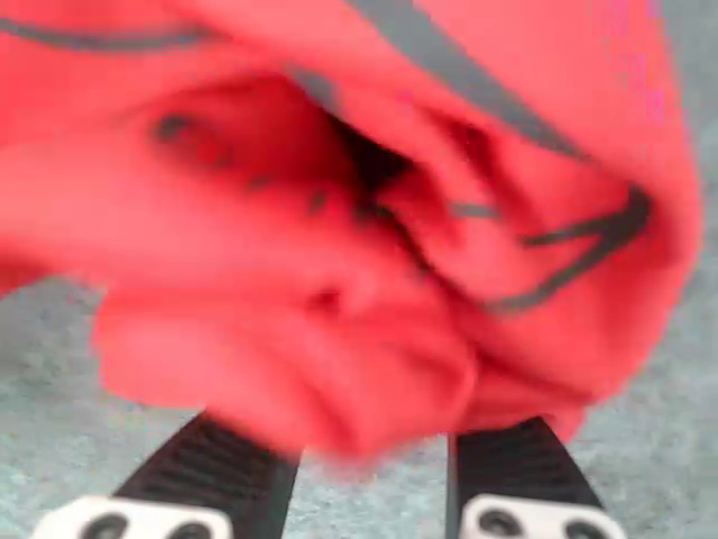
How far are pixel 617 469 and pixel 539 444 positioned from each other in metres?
0.10

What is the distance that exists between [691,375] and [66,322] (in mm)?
187

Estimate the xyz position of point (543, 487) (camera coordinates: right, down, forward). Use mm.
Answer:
(28, 35, 82)

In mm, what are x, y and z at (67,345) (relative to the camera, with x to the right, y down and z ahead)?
(-91, 23, 153)

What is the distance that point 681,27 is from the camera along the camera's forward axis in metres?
0.11

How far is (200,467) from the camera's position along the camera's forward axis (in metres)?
0.09

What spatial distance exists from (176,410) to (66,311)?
0.04 metres

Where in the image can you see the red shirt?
[360,247]

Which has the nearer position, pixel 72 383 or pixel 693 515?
pixel 72 383

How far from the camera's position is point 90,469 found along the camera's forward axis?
0.585 ft

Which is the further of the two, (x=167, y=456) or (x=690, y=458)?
(x=690, y=458)

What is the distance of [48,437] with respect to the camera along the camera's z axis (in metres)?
0.17

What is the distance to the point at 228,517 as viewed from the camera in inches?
2.98

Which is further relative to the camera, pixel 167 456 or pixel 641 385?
pixel 641 385

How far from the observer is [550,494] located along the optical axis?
8.1 centimetres

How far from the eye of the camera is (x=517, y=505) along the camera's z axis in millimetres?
75

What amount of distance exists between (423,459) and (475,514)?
0.10 m

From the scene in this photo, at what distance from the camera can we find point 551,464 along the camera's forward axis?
0.09 meters
